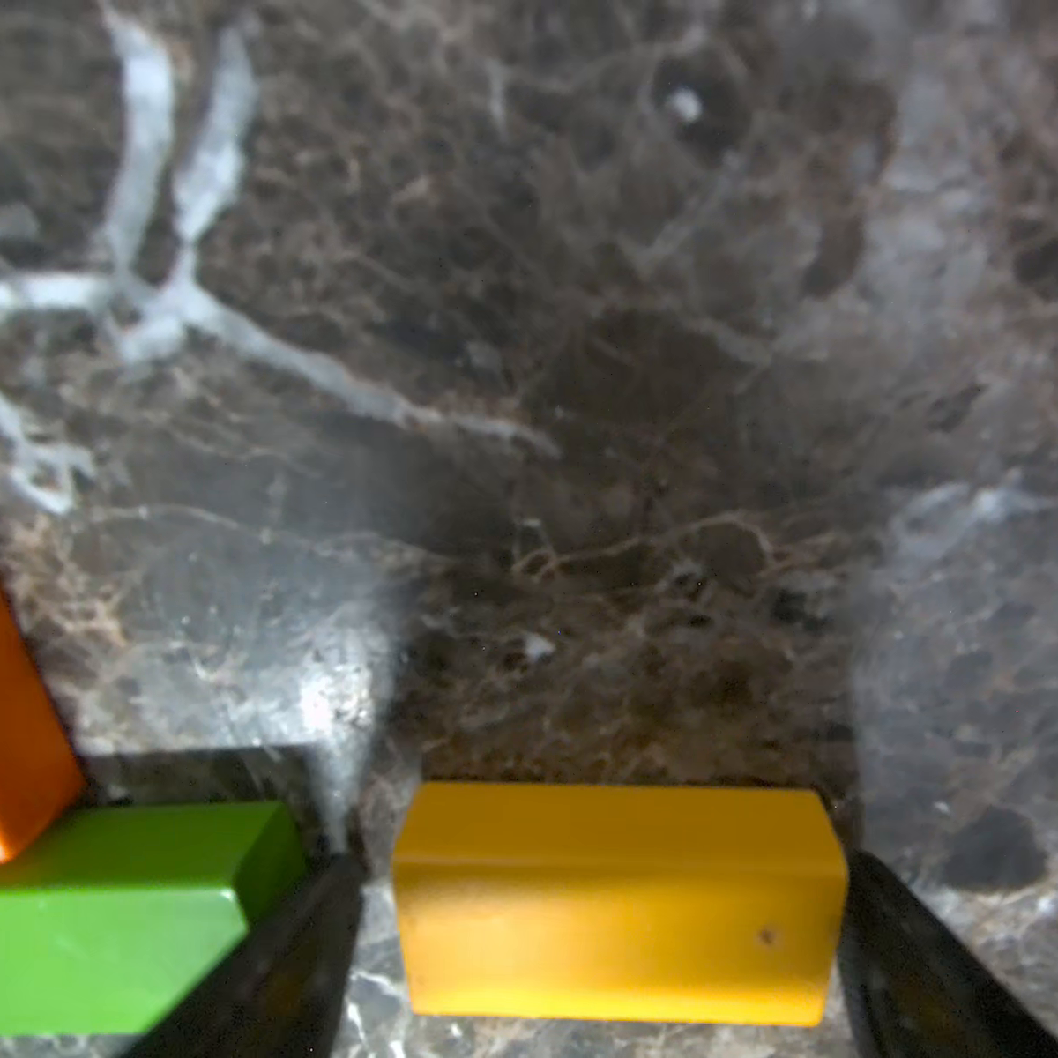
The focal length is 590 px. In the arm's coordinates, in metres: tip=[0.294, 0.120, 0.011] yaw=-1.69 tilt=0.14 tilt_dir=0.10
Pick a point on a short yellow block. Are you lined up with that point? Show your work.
Short yellow block: at (612, 903)
Spot straight below the gripper: (593, 877)
Offset right in the image: about 0.003 m
Offset up in the image: about 0.010 m (measured parallel to the ground, though from here the point appears below the landing spot)
Image right, in the arm's axes = (cos(yaw), sin(yaw)) = (cos(-1.69), sin(-1.69)) = (-0.119, -0.993)
Image up, in the arm's axes = (-sin(yaw), cos(yaw)) = (0.993, -0.119)
Move = offset right * image right + offset up * image up = 0.003 * (-0.119, -0.993) + 0.010 * (0.993, -0.119) = (0.010, -0.004) m
Target = tip + move = (0.294, 0.120) + (0.010, -0.004) = (0.304, 0.116) m
Distance to move = sqrt(0.010^2 + (-0.004)^2) = 0.011 m
Lined up (within 0.02 m)? 0.011 < 0.02, so yes
